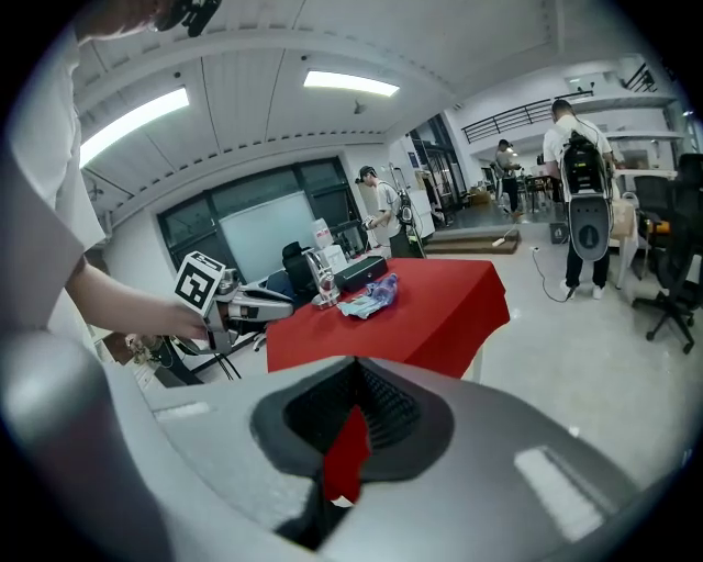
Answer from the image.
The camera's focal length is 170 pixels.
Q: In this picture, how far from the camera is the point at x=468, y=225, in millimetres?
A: 3030mm
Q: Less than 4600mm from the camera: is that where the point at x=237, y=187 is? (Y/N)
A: Y
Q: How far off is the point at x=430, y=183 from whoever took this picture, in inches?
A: 140.8in
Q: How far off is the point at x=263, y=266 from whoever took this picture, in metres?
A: 2.702m
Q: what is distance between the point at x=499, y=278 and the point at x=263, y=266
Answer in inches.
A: 121.6in
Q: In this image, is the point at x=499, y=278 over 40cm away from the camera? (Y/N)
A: Y
